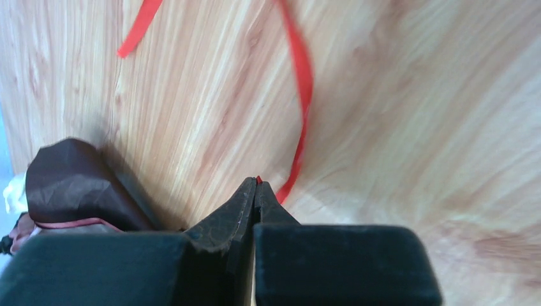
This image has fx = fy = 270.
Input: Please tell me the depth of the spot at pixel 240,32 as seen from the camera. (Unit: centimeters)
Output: Roughly 14.9 cm
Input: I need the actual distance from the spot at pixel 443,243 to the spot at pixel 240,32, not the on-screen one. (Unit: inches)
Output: Roughly 5.6 in
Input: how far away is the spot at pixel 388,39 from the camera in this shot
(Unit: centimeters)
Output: Roughly 10.9 cm
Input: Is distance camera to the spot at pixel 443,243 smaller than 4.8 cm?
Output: No
